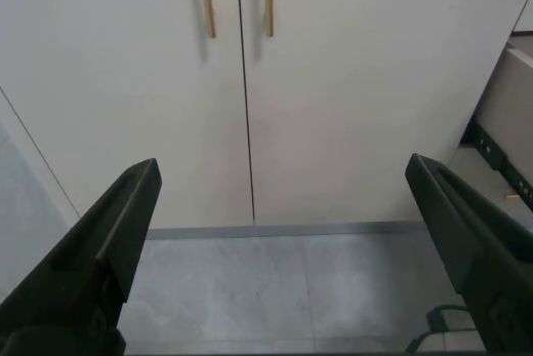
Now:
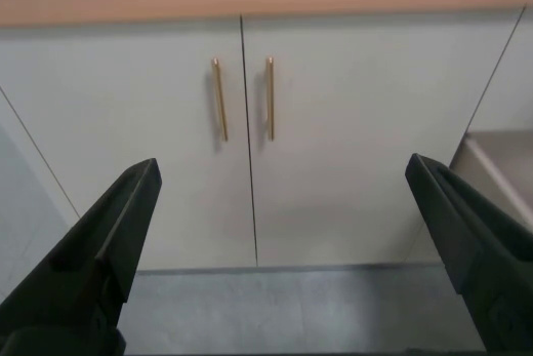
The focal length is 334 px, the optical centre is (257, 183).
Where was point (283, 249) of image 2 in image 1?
[284, 203]
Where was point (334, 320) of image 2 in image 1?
[343, 288]
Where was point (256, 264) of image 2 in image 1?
[254, 223]
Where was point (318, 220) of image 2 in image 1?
[325, 162]
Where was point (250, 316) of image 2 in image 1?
[246, 283]
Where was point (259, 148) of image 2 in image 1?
[256, 57]
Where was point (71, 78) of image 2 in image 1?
out of view
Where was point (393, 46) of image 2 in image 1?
out of view
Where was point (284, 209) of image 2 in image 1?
[285, 147]
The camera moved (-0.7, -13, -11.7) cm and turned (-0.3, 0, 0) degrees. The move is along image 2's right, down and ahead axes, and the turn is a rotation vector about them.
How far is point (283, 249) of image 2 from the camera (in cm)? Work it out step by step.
In image 1: (284, 203)
Lens distortion: small
Without the rotation = (284, 203) rotated by (0.3, 0, 0) degrees = (284, 201)
Parallax in y = 201 − 249 = -48 px
Pixels from centre = 201 − 183 = 18 px
Depth = (focal length × move down − pixels from centre × move ahead) / parallax = (334 × (-13) − 18 × (-11.7)) / (-48) = (-4342 − (-210.6)) / (-48) = -4131.4 / (-48) = 86.1 cm
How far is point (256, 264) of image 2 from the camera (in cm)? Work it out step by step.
In image 1: (254, 223)
Lens distortion: small
Without the rotation = (254, 223) rotated by (0.3, 0, 0) degrees = (254, 221)
Parallax in y = 221 − 264 = -43 px
Pixels from centre = 221 − 183 = 38 px
Depth = (focal length × move down − pixels from centre × move ahead) / parallax = (334 × (-13) − 38 × (-11.7)) / (-43) = (-4342 − (-444.6)) / (-43) = -3897.4 / (-43) = 90.6 cm
